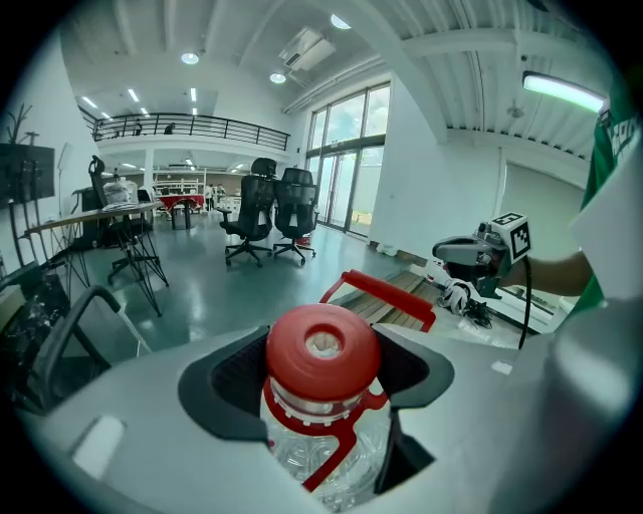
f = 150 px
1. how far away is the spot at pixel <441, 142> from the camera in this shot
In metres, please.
Its depth is about 1.89 m.
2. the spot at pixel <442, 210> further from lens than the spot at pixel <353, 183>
No.
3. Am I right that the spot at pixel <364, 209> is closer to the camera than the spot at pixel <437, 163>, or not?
No.
